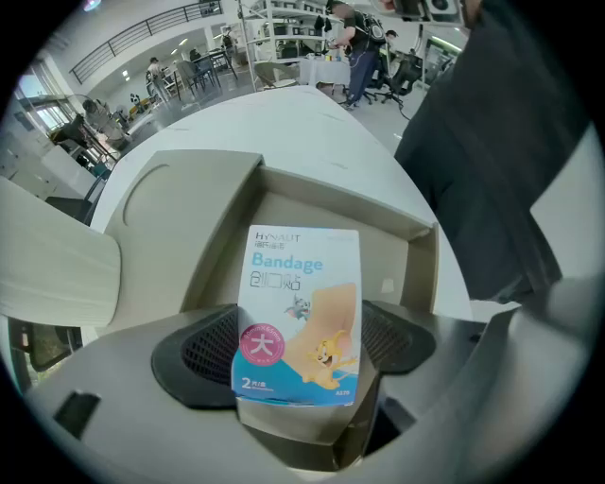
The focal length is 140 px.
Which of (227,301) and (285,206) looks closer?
(227,301)

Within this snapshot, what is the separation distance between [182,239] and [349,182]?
0.183 m

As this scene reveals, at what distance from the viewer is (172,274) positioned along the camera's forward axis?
84mm

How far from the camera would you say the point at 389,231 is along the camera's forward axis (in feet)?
0.419

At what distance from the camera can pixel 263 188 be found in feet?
0.478

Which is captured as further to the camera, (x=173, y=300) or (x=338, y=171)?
(x=338, y=171)

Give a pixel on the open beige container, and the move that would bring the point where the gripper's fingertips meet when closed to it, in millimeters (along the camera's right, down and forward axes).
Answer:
(415, 252), offset (101, -40, 5)

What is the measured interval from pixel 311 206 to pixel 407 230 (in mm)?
96

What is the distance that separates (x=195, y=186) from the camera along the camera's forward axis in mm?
108

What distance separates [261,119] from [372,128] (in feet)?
7.026

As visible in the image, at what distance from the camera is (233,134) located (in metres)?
0.213

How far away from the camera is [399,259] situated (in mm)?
124

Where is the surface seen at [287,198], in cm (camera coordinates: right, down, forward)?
(-1.4, -4.3, 14.5)

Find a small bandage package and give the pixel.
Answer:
(298, 312)

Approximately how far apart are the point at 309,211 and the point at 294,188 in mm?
27

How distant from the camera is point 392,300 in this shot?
0.384 ft

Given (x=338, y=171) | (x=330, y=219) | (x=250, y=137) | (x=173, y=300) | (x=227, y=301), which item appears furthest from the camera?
(x=250, y=137)

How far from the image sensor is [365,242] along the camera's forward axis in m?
0.129

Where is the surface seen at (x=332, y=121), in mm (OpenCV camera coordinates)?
(58, -217, 216)
